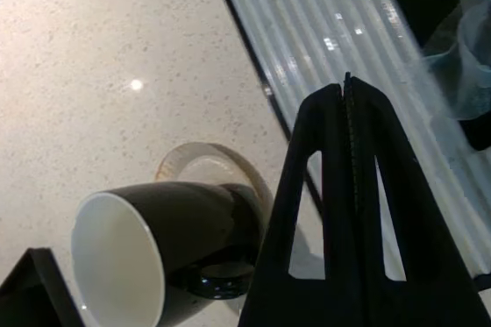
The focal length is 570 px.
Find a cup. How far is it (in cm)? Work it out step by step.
Position in the image: (165, 239)
Opposite edges: (156, 182), (181, 320)
Size in the image = √((181 - 156)² + (320 - 182)²) = 140 px
True size ≈ 8.0 cm
Distance from the camera = focal length · true size / size in the image = 570 · 8.0 / 140 = 32.6 cm
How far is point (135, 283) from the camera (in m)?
0.332
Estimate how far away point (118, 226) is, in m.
0.328
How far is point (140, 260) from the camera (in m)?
0.327
